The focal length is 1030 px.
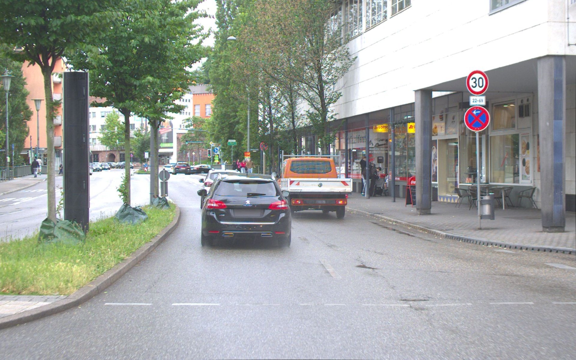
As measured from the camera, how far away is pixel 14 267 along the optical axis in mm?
12864

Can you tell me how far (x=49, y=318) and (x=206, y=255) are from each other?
880 cm

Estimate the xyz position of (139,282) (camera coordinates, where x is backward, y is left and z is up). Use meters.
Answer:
(-14.10, 2.02, -1.44)

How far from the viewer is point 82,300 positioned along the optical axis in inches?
453

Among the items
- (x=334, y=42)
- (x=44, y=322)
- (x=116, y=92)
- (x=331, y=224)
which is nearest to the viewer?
(x=44, y=322)

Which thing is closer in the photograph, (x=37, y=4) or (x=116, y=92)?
(x=37, y=4)

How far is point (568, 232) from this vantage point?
22.1 metres

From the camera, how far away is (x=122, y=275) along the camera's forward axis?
14.0 meters

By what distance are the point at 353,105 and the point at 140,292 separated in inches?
1461

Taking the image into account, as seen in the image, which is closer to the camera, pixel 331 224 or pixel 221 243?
pixel 221 243

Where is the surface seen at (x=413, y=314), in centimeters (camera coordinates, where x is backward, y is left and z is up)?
(-1130, -140, -150)

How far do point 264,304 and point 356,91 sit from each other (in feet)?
121

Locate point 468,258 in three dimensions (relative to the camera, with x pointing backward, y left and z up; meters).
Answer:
(-18.80, -3.33, -1.49)

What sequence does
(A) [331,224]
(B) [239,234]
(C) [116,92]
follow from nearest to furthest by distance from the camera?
(B) [239,234]
(C) [116,92]
(A) [331,224]

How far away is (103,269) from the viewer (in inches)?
567

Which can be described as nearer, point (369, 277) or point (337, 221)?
point (369, 277)

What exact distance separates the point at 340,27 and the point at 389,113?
11299 mm

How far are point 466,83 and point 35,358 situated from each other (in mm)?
21806

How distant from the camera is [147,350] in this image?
875 cm

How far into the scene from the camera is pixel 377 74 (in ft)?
147

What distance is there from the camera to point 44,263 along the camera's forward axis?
13.0m

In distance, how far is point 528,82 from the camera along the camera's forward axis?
28.3m

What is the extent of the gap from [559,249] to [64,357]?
1332 cm
